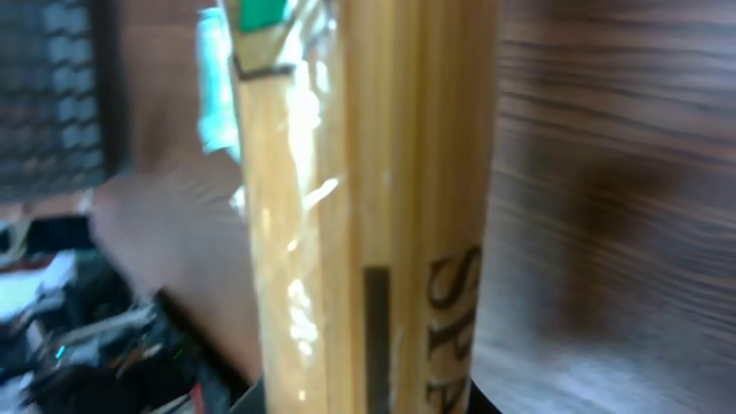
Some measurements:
Tell me how far into the scene the spot at pixel 38,84 sits, measured from the camera. Measure in inches. No need to be exact.
Answer: 18
Is the spot at pixel 147,247 in front of the spot at pixel 572,384, as seen from the camera? (Y/N)
Answer: N.
How far does the spot at pixel 68,378 lie from the point of view of this shot? Measure in inches. No need to be exact.
Answer: 14
What's the depth to the spot at pixel 153,277? Measure in inches. No need to be exact.
Answer: 22
So how far away from us is the spot at pixel 211,70 in this picture? Measure in inches. No need to be exact.
Answer: 11
How far off is the spot at pixel 650,81 from whoever took this picture? Measure in inches. No need to be exact.
Answer: 6
Give an estimate of the distance between the spot at pixel 211,70 and the spot at pixel 38,84. Measure in inches. No need to be exact.
Answer: 13
